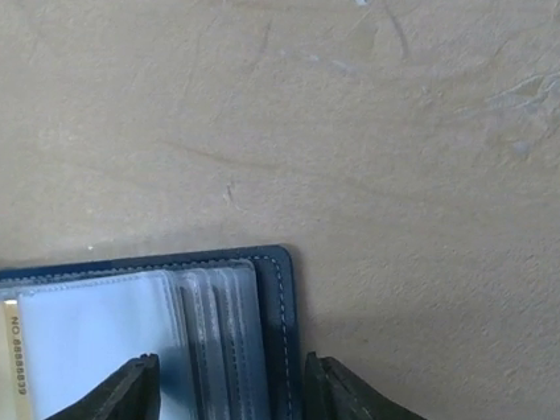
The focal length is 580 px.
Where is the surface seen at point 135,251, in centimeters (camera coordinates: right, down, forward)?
(-4.5, 1.3, 17.5)

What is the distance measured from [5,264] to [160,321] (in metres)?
0.068

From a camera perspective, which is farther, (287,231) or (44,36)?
(44,36)

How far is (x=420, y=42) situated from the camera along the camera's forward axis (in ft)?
0.505

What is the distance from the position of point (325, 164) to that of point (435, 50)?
1.58 inches

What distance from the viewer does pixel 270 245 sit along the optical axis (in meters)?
0.163

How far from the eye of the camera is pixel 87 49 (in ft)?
0.596

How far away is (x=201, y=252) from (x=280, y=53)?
61 millimetres

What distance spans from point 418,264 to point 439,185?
0.069 feet

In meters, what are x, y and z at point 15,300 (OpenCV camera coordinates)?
(-0.087, 0.030, 0.180)

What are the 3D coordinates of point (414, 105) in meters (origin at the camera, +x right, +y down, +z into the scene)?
(0.035, -0.027, 0.154)

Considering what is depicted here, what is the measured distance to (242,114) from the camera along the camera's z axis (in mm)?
167

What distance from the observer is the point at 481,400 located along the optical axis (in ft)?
0.481

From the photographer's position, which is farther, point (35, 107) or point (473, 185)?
point (35, 107)

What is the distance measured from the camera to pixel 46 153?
0.185 meters

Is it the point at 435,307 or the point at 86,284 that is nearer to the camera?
the point at 435,307

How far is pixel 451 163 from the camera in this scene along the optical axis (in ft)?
0.494

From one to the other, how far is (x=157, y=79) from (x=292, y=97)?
0.141 feet

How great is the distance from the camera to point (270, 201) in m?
0.164

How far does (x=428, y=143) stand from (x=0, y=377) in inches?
5.90

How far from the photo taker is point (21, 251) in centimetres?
18.7
